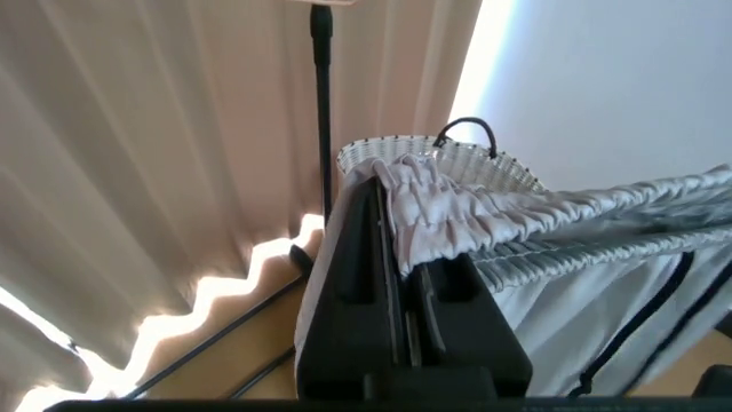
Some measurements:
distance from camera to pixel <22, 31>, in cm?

48.6

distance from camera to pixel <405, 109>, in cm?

121.8

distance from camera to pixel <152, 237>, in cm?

81.8

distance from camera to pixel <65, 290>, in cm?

73.9

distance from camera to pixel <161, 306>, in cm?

96.4

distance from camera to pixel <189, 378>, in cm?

95.1

